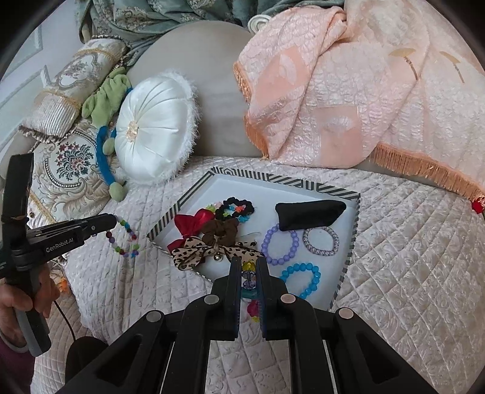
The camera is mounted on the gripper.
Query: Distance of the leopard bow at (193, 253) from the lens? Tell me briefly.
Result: That's 26.8 centimeters.
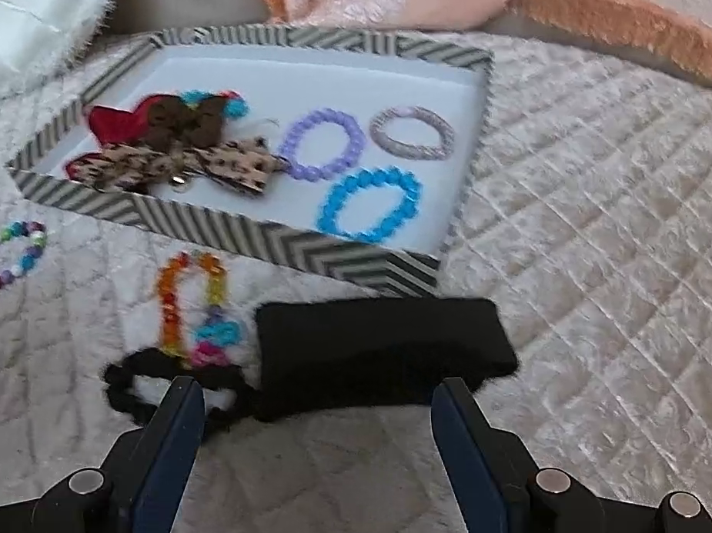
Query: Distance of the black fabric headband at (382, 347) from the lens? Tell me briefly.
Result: That's 18.4 centimeters.
